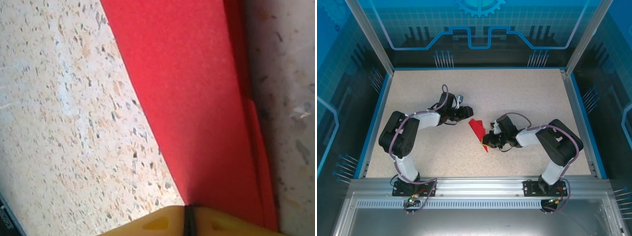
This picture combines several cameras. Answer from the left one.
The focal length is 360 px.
<question>In your own frame, how far and which ways do you need to move to touch the red strip near (175, 2)? Round it. Write numbers in words.</question>
<answer>Zero inches to the left, two inches up and zero inches forward.</answer>
